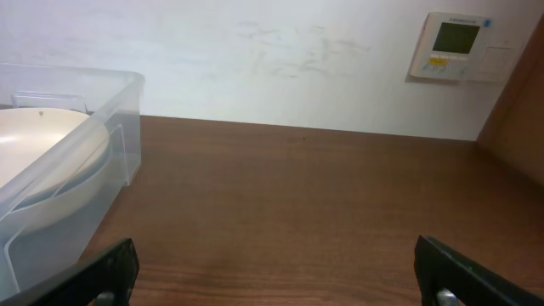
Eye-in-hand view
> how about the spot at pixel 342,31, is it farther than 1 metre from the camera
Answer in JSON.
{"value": false}
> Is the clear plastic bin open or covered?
The clear plastic bin is open at the top.
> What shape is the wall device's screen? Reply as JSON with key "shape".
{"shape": "rectangle"}
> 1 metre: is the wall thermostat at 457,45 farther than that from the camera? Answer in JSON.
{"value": false}
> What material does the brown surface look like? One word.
Wood
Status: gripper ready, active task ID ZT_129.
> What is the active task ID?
The active task ID is ZT_129.
